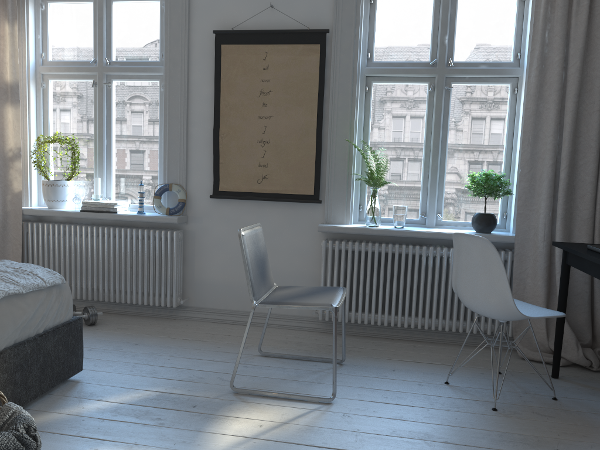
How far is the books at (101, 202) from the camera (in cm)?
376.2
